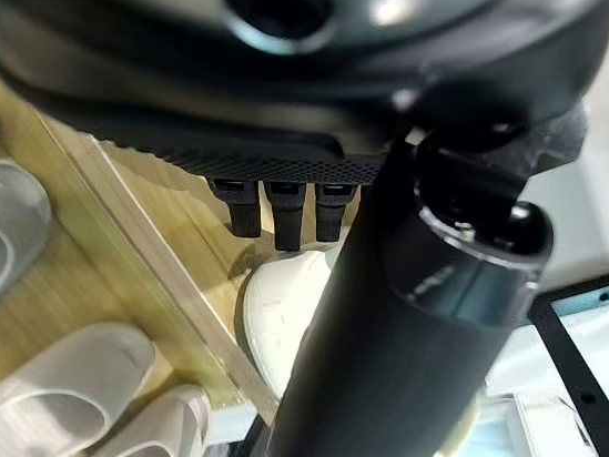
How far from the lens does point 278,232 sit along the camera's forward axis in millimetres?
159

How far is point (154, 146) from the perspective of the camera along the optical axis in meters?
0.066

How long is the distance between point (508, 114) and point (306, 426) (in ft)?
0.250

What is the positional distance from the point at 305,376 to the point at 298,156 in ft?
0.158

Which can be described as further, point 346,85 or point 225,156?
point 225,156

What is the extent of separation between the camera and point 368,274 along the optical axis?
6.0 centimetres

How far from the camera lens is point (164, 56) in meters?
0.045

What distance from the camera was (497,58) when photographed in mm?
44

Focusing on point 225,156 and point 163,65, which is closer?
point 163,65

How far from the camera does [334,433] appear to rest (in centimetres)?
7.3

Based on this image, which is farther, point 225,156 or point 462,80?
point 225,156

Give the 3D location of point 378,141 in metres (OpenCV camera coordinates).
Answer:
(0.014, -0.016, 0.060)

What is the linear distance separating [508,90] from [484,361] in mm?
46

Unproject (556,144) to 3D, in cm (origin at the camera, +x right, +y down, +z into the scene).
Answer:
(4.3, -1.4, 5.5)

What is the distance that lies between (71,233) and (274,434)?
0.267 metres

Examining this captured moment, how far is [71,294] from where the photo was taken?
1.004ft

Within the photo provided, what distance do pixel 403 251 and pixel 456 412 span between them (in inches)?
1.50

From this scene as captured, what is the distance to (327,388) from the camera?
0.069 m

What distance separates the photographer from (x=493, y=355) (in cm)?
5.9

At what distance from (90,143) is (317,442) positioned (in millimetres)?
158

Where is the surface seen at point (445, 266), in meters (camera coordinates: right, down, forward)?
(0.022, 0.006, 0.051)
